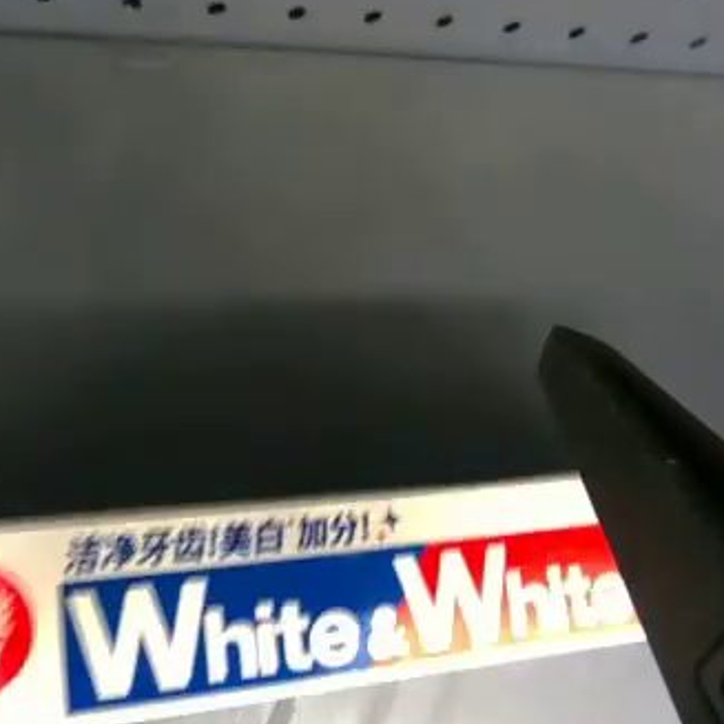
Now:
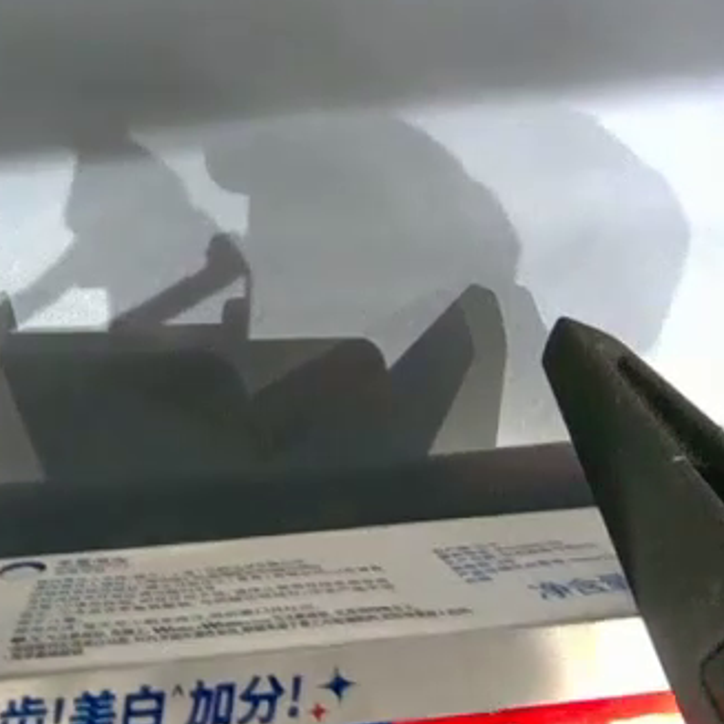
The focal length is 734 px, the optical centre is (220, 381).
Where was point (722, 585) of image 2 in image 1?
on the gripper
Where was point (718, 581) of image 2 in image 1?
on the gripper
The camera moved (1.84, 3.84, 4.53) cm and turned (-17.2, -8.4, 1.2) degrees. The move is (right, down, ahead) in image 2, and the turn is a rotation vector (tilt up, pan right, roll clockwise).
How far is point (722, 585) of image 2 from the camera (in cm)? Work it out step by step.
In image 1: it moves with the camera, so can't triangulate
Depth by eye ≈ 8.3 cm
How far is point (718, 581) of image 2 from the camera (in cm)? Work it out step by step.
In image 1: it moves with the camera, so can't triangulate
Depth by eye ≈ 8.4 cm
